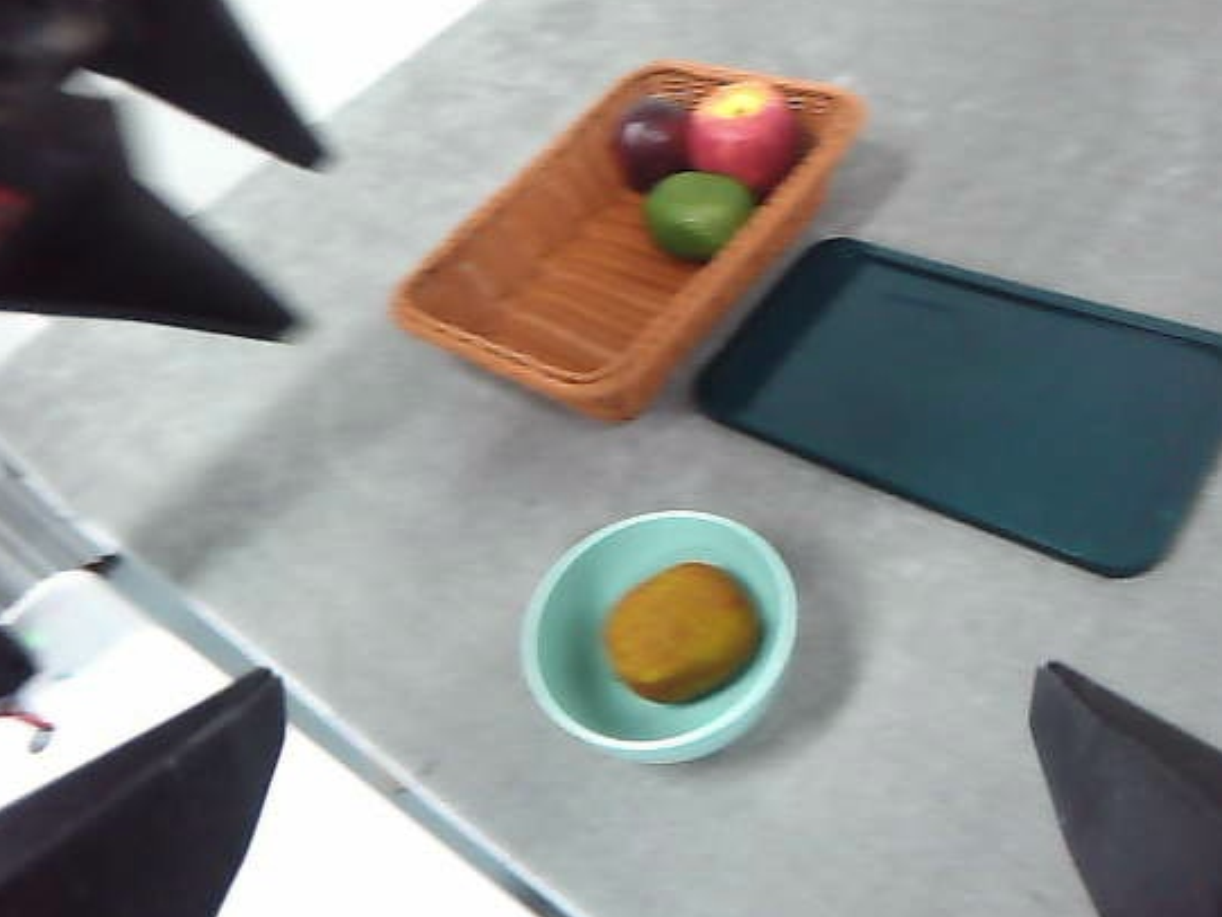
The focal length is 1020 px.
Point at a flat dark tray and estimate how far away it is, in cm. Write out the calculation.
Location: (979, 396)
Edges: (762, 300), (1210, 474)
Apparent size = √((1210 − 762)² + (474 − 300)²) = 481 px
Real size ≈ 27.0 cm
Depth = focal length × real size / apparent size = 1020 × 27.0 / 481 = 57.3 cm
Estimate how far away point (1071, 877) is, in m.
0.399
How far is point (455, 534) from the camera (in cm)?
58.1
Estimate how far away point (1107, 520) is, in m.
0.488
